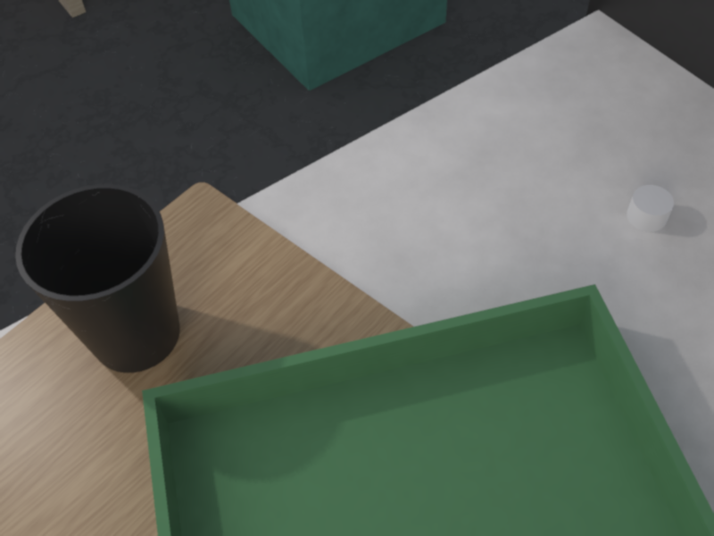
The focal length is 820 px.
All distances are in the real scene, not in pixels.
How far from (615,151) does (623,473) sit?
26.0 centimetres

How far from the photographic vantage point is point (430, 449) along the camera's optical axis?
48.2 centimetres

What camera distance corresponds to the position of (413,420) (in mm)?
494

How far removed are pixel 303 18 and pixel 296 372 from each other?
4.373 feet

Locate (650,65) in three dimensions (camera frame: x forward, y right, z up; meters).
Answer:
(0.678, 0.242, 0.167)

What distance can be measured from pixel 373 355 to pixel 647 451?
166mm

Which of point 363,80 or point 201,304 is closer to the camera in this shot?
point 201,304

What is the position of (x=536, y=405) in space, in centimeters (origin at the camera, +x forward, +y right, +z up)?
(49.7, 10.9, -8.3)

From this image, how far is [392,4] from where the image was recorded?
1819 mm

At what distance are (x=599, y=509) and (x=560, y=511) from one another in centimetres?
2.2

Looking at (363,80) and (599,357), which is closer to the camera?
(599,357)

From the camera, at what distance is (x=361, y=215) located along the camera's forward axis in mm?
595

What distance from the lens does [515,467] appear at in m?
0.474

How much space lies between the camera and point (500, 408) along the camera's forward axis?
49.6 centimetres

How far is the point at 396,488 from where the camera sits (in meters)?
0.469

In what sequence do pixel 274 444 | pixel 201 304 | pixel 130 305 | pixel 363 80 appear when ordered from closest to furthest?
pixel 130 305 → pixel 274 444 → pixel 201 304 → pixel 363 80

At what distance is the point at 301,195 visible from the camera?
0.608 metres
